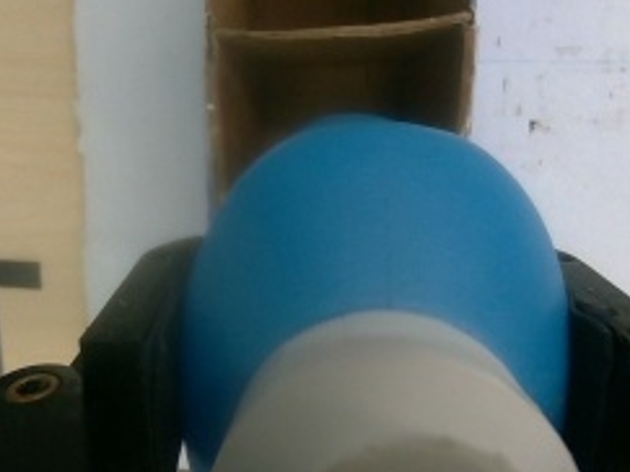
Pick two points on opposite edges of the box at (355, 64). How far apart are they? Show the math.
Physical size ≈ 9.8 cm
Endpoints: (208, 64), (470, 64)
Size in the image = 470 - 208 = 262 px
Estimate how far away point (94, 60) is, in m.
0.384
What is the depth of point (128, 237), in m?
0.406
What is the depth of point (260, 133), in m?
0.341
